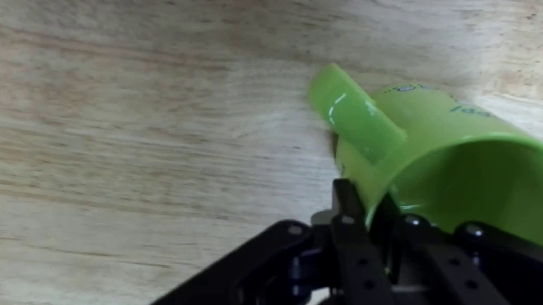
Depth of the mug at (423, 114) from the viewer, in metres? Use a full sentence.
Answer: In camera coordinates, the mug at (423, 114) has a depth of 0.150 meters.
Out of the point at (398, 210) and the point at (200, 178), which is closer in? Use a full sentence.
Answer: Of the point at (398, 210) and the point at (200, 178), the lower depth value goes to the point at (398, 210).
Along the viewing direction, how far away is the point at (184, 146), in metres? Use a full sentence.
Answer: From where the picture was taken, the point at (184, 146) is about 0.235 meters away.
